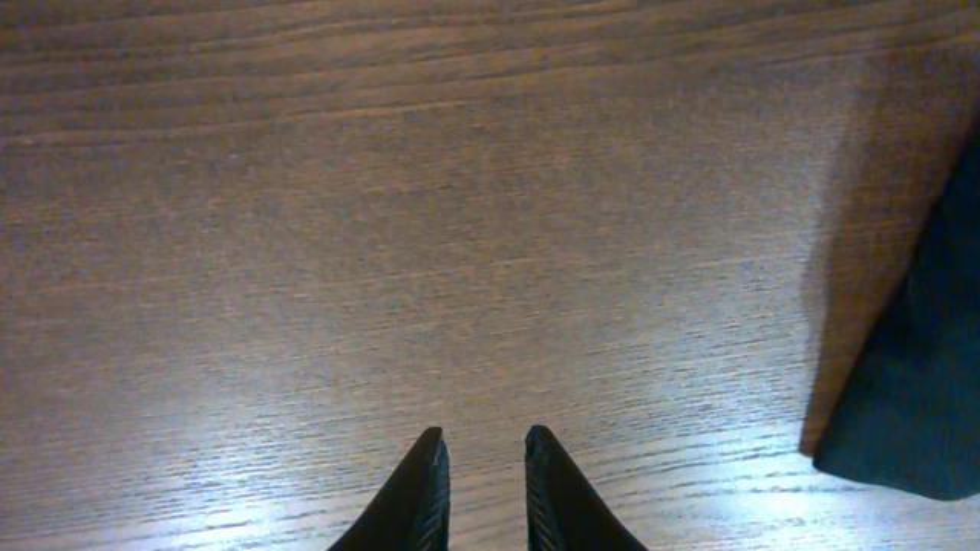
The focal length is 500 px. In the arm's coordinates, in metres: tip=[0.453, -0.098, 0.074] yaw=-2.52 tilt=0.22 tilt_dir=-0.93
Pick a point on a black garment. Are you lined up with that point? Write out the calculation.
Black garment: pixel (899, 443)
Going straight down, the gripper lands at: (489, 318)
Error right in the image ~ 0.155 m
Error up in the image ~ -0.047 m
Image right, in the arm's axes = (cos(yaw), sin(yaw)) = (cos(-2.52), sin(-2.52)) = (-0.813, -0.582)
Image up, in the arm's axes = (-sin(yaw), cos(yaw)) = (0.582, -0.813)
Move = error right * image right + error up * image up = 0.155 * (-0.813, -0.582) + (-0.047) * (0.582, -0.813) = (-0.153, -0.052) m
New position = tip + move = (0.453, -0.098) + (-0.153, -0.052) = (0.300, -0.150) m
Length of the move = sqrt((-0.153)**2 + (-0.052)**2) = 0.162 m
Lined up (within 0.02 m)? 0.162 >= 0.02, so no
